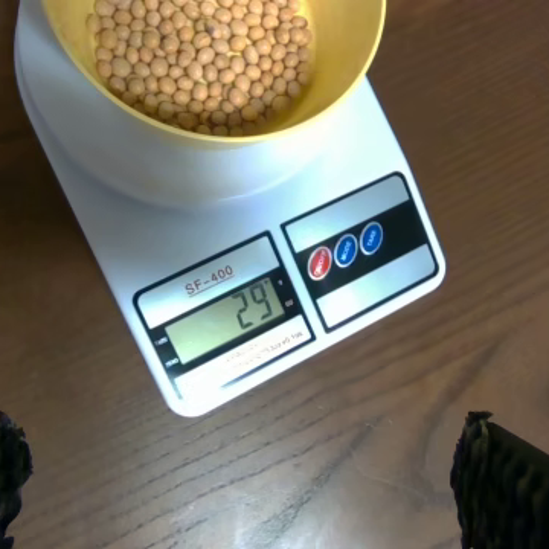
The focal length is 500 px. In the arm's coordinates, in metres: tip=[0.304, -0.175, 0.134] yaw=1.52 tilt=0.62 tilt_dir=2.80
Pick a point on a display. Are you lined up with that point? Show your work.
Display: pixel (247, 307)
Spot straight below the gripper: (187, 387)
Error right in the picture ≈ 0.025 m
Error up in the picture ≈ 0.036 m
Picture right, in the arm's axes = (cos(yaw), sin(yaw)) = (cos(1.52), sin(1.52)) = (0.051, 0.999)
Picture up, in the arm's axes = (-sin(yaw), cos(yaw)) = (-0.999, 0.051)
Move = error right × picture right + error up × picture up = 0.025 × (0.051, 0.999) + 0.036 × (-0.999, 0.051) = (-0.035, 0.027) m
New position = tip + move = (0.304, -0.175) + (-0.035, 0.027) = (0.269, -0.148) m
Length of the move = √((-0.035)² + 0.027²) = 0.044 m
Lined up (within 0.02 m)? 0.044 ≥ 0.02, so no
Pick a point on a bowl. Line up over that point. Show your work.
Bowl: pixel (339, 48)
Spot straight below the gripper: (187, 387)
Error right in the picture ≈ 0.052 m
Error up in the picture ≈ 0.137 m
Picture right, in the arm's axes = (cos(yaw), sin(yaw)) = (cos(1.52), sin(1.52)) = (0.051, 0.999)
Picture up, in the arm's axes = (-sin(yaw), cos(yaw)) = (-0.999, 0.051)
Move = error right × picture right + error up × picture up = 0.052 × (0.051, 0.999) + 0.137 × (-0.999, 0.051) = (-0.134, 0.059) m
New position = tip + move = (0.304, -0.175) + (-0.134, 0.059) = (0.170, -0.116) m
Length of the move = √((-0.134)² + 0.059²) = 0.146 m
Lined up already (within 0.02 m)? 0.146 ≥ 0.02, so no
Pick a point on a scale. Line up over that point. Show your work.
Scale: pixel (250, 275)
Spot straight below the gripper: (187, 387)
Error right in the picture ≈ 0.026 m
Error up in the picture ≈ 0.050 m
Picture right, in the arm's axes = (cos(yaw), sin(yaw)) = (cos(1.52), sin(1.52)) = (0.051, 0.999)
Picture up, in the arm's axes = (-sin(yaw), cos(yaw)) = (-0.999, 0.051)
Move = error right × picture right + error up × picture up = 0.026 × (0.051, 0.999) + 0.050 × (-0.999, 0.051) = (-0.049, 0.029) m
New position = tip + move = (0.304, -0.175) + (-0.049, 0.029) = (0.255, -0.146) m
Length of the move = √((-0.049)² + 0.029²) = 0.057 m
Lined up already (within 0.02 m)? 0.057 ≥ 0.02, so no
